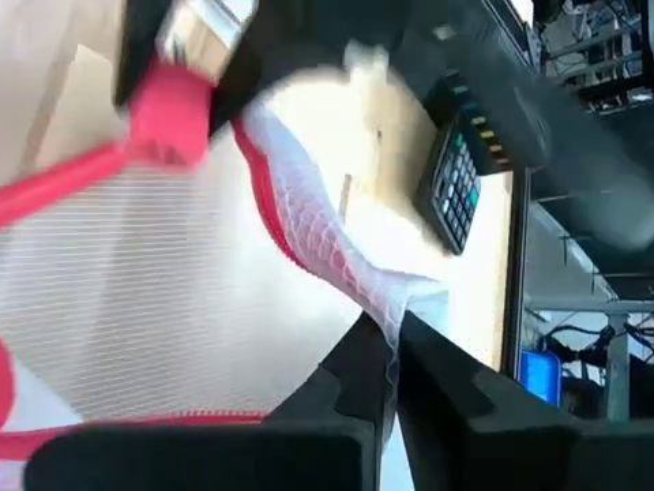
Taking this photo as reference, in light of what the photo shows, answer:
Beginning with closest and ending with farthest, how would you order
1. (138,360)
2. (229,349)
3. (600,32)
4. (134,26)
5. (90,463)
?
(90,463)
(134,26)
(138,360)
(229,349)
(600,32)

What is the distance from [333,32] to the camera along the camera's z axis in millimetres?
178

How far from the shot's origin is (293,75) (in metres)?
0.19

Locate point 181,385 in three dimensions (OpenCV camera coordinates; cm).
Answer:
(-9.2, 8.9, 28.3)

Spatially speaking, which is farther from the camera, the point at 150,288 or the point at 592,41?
the point at 592,41

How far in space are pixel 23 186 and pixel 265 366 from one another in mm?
191

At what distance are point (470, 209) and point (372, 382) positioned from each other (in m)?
0.50

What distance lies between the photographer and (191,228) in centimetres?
29.4

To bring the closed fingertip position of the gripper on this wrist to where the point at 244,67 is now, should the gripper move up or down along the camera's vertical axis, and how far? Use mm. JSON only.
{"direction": "up", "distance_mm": 97}

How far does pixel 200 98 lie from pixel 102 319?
0.455 feet

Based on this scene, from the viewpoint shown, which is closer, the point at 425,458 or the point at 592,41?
the point at 425,458

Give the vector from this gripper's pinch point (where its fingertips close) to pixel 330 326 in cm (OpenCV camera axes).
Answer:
(-1.1, 5.1, 27.1)

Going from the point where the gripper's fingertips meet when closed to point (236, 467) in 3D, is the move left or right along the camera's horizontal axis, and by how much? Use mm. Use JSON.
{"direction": "left", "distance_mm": 21}

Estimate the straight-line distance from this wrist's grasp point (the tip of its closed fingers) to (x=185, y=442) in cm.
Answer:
7.8

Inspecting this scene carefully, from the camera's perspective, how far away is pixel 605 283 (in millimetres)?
3842

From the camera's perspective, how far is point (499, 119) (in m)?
0.48

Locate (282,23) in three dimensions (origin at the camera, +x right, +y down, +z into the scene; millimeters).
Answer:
(-18, -91, 182)

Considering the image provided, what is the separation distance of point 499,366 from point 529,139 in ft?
1.02

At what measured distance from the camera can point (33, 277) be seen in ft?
0.76

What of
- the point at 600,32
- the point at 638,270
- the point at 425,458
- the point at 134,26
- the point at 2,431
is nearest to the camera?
the point at 425,458

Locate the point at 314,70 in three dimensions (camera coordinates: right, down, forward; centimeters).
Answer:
(-0.5, -7.4, 18.7)

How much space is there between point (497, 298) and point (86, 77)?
1.809 ft

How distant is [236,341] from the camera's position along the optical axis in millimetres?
313

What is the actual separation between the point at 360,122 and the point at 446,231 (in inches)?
6.19

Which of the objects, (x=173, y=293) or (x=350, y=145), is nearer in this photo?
(x=173, y=293)

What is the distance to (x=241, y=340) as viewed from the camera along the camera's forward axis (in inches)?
12.46

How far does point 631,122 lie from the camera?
2459 millimetres
